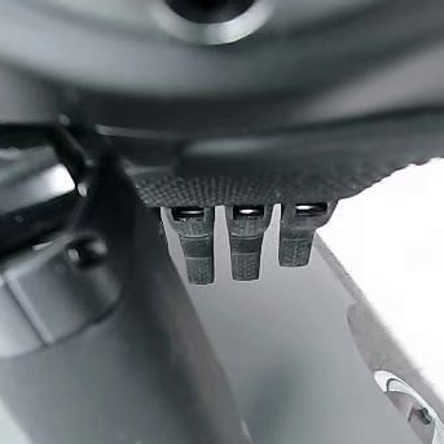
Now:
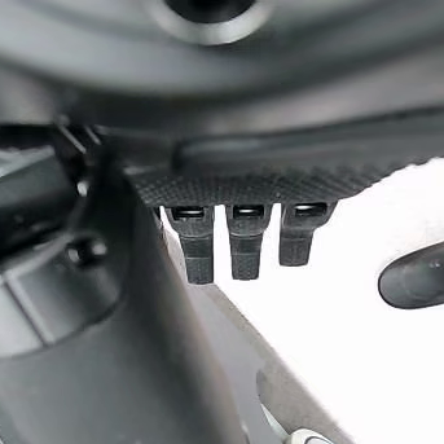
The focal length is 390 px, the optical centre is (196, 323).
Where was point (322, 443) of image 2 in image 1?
[403, 386]
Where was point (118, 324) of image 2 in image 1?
on the gripper
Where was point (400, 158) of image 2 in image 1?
on the gripper
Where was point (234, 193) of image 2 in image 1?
on the gripper
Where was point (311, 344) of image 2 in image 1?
[404, 288]
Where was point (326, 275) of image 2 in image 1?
[434, 214]
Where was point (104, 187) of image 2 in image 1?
on the gripper
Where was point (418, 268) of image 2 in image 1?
out of view
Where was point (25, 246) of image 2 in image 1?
on the gripper
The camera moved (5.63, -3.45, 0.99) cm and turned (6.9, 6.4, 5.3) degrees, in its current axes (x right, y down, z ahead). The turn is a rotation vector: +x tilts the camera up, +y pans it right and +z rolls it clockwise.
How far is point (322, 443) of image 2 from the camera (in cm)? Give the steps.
Match in image 1: (403, 386)
Lens distortion: small
Corrected for the turn = (403, 386) rotated by (-6.9, -6.4, -5.3) degrees = (361, 414)
Disparity in x = 361 - 322 = 39 px
Pixels from centre = 361 - 196 = 165 px
Depth = (focal length · move right - pixels from centre · move ahead) / disparity = (390 · 5.63 - 165 · 0.99) / 39 = (2195.7 - 163.35) / 39 = 2032.35 / 39 = 52.1 cm
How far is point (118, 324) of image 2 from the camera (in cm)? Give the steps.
Match in image 1: it moves with the camera, so can't triangulate
Depth ≈ 6.5 cm
